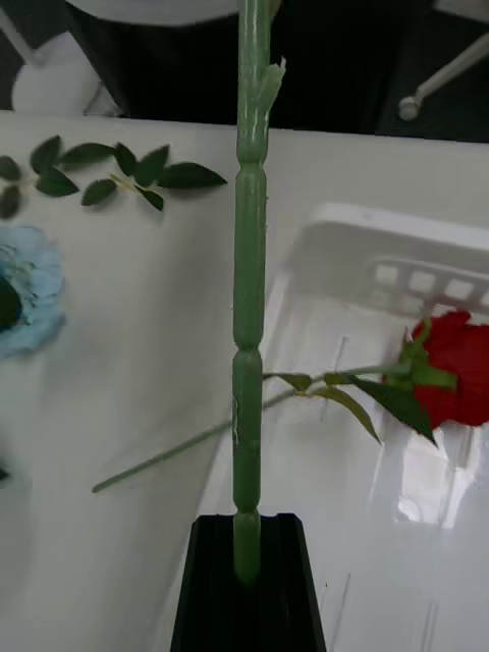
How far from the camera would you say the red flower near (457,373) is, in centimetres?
The depth is 30.7 cm.

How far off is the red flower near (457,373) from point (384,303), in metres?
That's roughly 0.078 m.

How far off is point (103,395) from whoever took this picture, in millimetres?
About 385 mm.

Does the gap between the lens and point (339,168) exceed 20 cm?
yes

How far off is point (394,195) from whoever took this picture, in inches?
I'd say 15.3 in.

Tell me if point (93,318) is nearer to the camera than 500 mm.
yes

